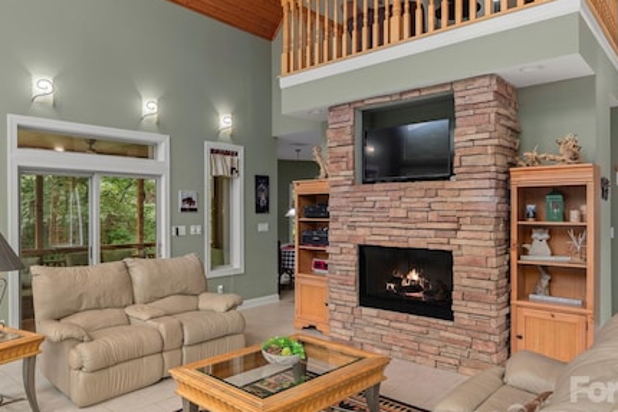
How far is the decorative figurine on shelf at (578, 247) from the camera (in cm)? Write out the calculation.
Edges: (575, 229), (575, 261)
Physical size ~ 27.1 cm
Apparent size = 261 - 229 = 32 px
Focal length ~ 500 px
Distance = focal length * physical size / apparent size = 500 * 27.1 / 32 = 423.4 cm
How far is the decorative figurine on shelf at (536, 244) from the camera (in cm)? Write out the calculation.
Edges: (536, 227), (536, 257)
Physical size ~ 25.7 cm
Apparent size = 257 - 227 = 30 px
Distance = focal length * physical size / apparent size = 500 * 25.7 / 30 = 428.3 cm
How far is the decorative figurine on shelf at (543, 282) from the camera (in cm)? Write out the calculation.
Edges: (544, 267), (540, 296)
Physical size ~ 26.0 cm
Apparent size = sqrt((544 - 540)**2 + (296 - 267)**2) = 29 px
Distance = focal length * physical size / apparent size = 500 * 26.0 / 29 = 448.3 cm
